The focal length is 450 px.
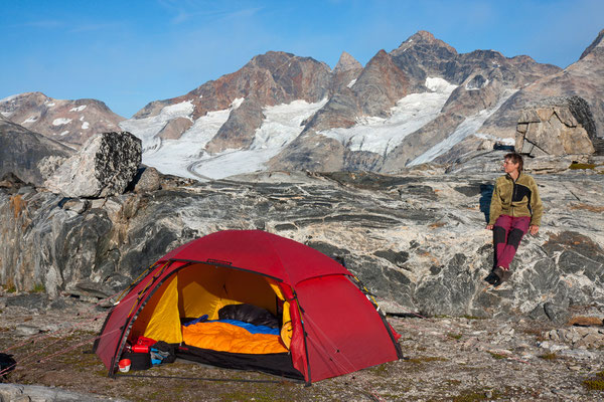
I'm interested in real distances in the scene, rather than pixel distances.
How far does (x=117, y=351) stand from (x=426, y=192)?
9365mm

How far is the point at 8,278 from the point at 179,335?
27.4 ft

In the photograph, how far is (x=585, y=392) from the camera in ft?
16.5

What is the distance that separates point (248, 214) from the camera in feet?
40.0

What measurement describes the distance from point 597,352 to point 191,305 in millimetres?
7060

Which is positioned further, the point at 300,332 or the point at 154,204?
the point at 154,204

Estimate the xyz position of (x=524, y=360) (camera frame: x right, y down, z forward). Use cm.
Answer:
(323, 231, 646)

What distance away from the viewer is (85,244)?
1159 cm

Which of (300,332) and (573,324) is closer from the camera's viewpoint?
(300,332)

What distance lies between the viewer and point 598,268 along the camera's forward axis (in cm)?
941

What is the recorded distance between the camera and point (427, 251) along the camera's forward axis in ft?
34.2

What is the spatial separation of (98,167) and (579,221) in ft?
41.3

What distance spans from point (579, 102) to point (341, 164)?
55.7 m

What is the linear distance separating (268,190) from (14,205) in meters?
7.92

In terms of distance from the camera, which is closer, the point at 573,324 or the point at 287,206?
the point at 573,324

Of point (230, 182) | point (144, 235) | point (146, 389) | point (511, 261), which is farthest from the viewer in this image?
point (230, 182)

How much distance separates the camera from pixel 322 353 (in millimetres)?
6406

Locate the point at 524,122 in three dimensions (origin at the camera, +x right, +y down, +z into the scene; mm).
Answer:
(10563, -3743, 21094)

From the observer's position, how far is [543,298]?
364 inches

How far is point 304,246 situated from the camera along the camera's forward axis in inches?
311

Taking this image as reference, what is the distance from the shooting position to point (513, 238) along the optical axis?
8969 mm

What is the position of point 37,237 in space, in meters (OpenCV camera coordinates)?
(-7.31, 1.02, 12.32)

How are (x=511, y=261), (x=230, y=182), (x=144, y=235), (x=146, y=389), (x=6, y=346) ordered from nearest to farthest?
(x=146, y=389)
(x=6, y=346)
(x=511, y=261)
(x=144, y=235)
(x=230, y=182)
